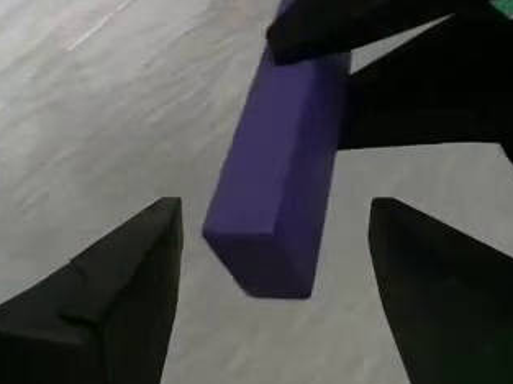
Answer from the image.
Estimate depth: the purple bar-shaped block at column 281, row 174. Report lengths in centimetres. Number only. 9.8
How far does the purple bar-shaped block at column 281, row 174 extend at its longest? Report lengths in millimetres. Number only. 50
